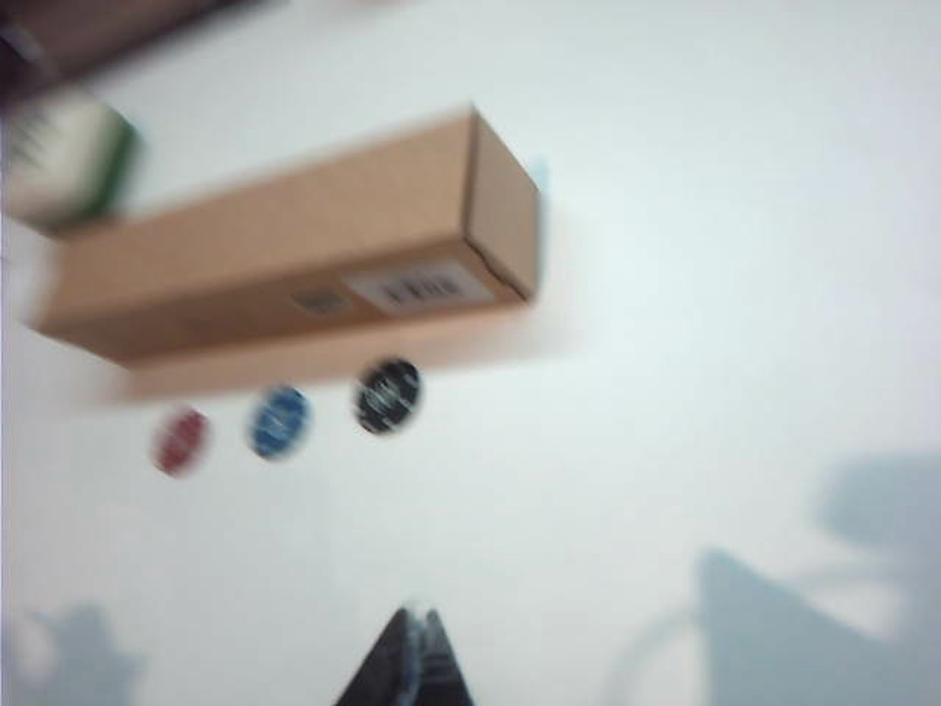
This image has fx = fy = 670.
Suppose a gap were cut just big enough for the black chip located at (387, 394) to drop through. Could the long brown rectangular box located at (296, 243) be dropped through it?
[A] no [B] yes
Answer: A
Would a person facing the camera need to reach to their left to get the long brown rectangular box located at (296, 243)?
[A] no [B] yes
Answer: A
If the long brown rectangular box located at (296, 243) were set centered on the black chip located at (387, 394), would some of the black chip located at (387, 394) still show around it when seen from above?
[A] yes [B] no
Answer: B
